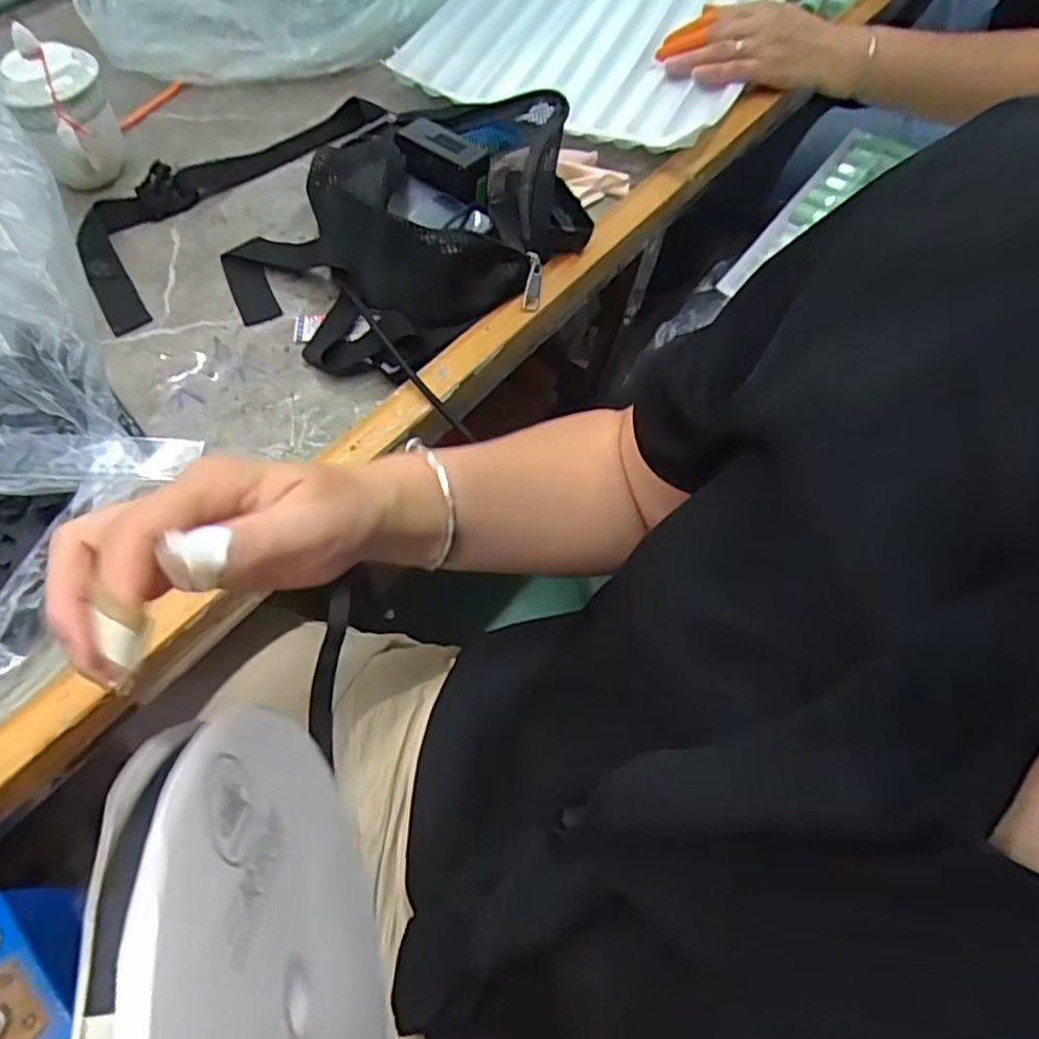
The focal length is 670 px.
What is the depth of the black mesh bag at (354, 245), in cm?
54.3
